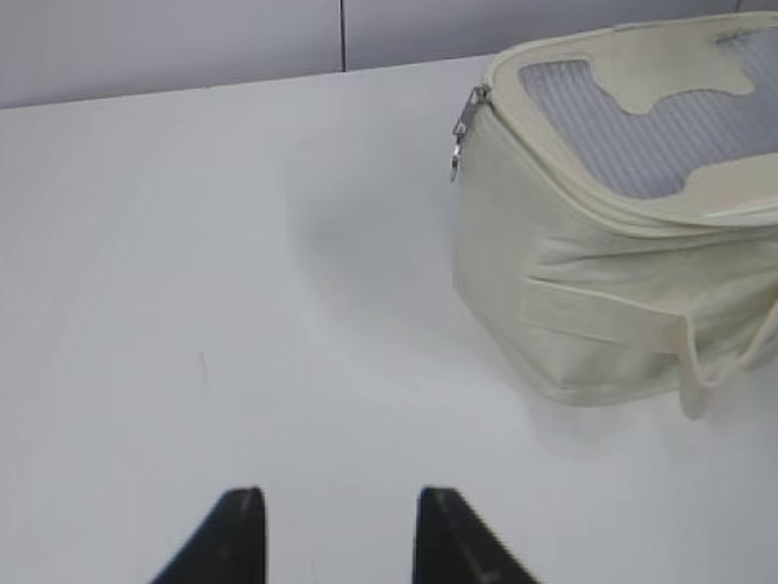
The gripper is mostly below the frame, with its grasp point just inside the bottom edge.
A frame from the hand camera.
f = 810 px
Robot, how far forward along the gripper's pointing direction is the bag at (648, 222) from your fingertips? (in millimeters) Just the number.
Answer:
242
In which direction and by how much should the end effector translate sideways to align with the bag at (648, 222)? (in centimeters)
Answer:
13.7 right
